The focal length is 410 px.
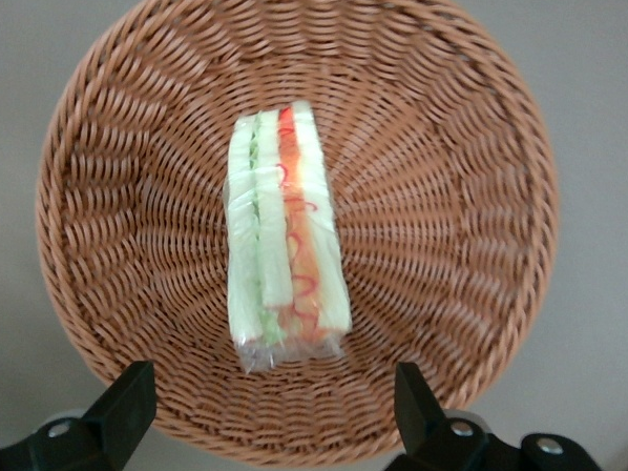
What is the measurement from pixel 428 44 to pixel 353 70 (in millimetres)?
50

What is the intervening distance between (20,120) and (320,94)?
0.671 feet

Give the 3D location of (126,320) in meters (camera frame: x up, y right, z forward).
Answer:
(-0.054, -0.121, 0.259)

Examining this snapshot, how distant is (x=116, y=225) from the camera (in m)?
0.261

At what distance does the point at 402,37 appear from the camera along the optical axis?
0.729ft

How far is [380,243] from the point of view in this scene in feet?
0.887

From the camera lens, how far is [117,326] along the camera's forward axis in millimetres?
254

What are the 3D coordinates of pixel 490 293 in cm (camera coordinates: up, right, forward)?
(-3.6, 10.8, 24.9)

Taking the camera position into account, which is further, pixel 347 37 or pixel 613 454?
pixel 613 454

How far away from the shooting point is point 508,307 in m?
0.239

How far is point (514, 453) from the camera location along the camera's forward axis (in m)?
0.101

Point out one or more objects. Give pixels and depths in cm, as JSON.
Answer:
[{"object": "sandwich", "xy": [285, 238], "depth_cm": 16.7}]

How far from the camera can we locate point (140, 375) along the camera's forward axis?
134 mm

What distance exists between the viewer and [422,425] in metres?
0.113

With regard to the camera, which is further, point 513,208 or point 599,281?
point 599,281

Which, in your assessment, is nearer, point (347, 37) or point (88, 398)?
point (347, 37)

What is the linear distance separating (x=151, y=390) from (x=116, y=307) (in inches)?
5.07

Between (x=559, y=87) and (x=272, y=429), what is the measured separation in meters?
0.287
